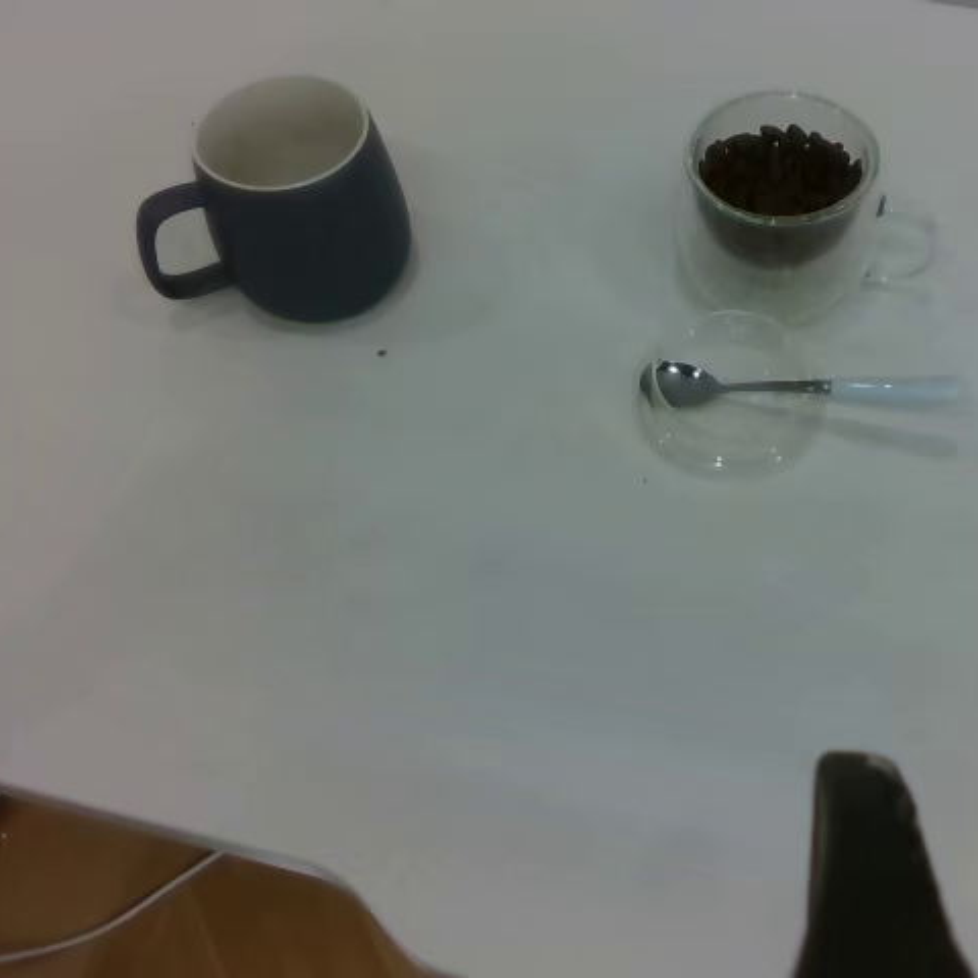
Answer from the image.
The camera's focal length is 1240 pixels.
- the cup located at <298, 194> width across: 0.115 m
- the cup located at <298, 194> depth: 0.536 m
